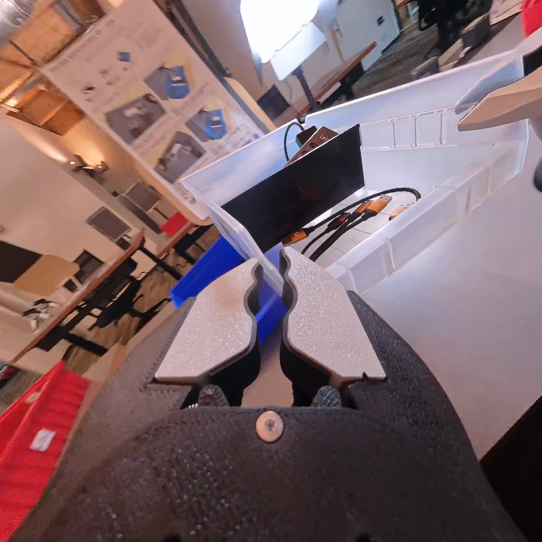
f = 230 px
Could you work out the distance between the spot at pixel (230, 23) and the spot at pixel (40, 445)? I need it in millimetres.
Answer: 5442 mm
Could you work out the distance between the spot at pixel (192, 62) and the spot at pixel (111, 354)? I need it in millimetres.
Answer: 863 mm
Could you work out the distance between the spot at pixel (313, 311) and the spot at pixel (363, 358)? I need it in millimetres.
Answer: 24 mm
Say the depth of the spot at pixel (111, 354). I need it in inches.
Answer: 29.2 in
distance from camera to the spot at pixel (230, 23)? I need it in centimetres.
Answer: 369.7 cm
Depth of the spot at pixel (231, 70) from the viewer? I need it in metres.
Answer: 3.980 m
